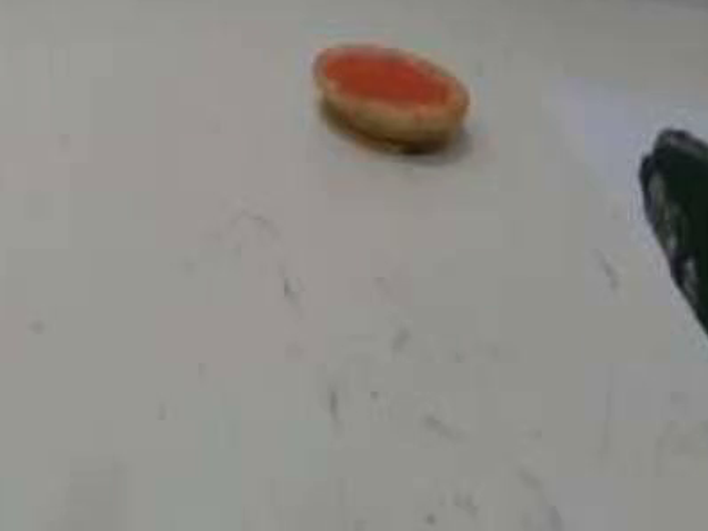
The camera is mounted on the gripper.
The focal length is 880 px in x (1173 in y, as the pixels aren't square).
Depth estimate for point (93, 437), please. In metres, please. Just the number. 0.22
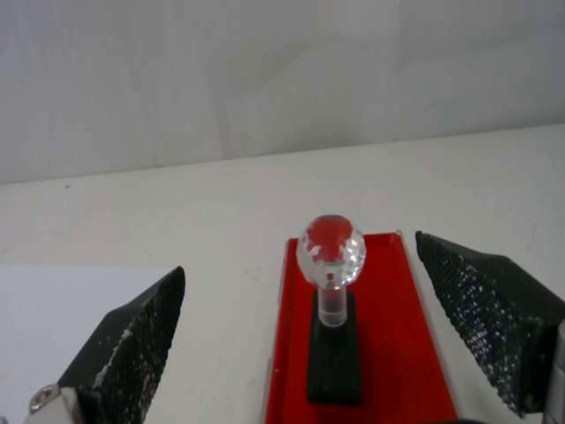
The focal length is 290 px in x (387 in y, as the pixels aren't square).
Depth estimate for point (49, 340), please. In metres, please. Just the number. 0.21
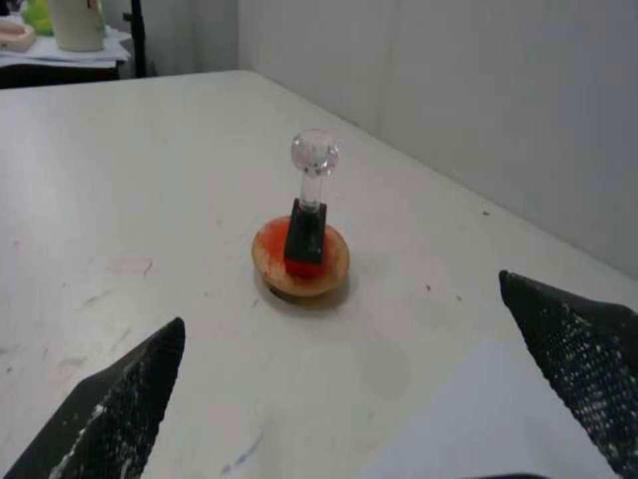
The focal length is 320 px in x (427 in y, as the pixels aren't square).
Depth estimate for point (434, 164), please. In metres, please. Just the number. 0.39
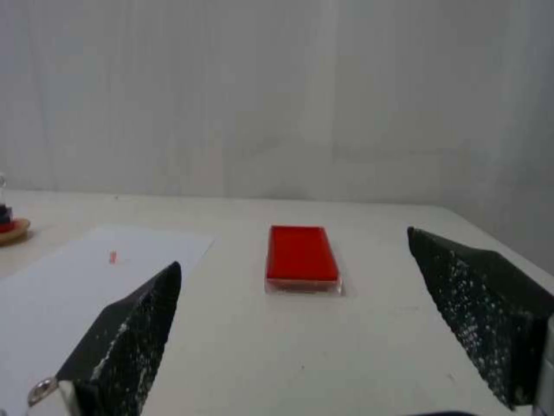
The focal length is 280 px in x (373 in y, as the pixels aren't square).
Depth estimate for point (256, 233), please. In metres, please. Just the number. 0.46
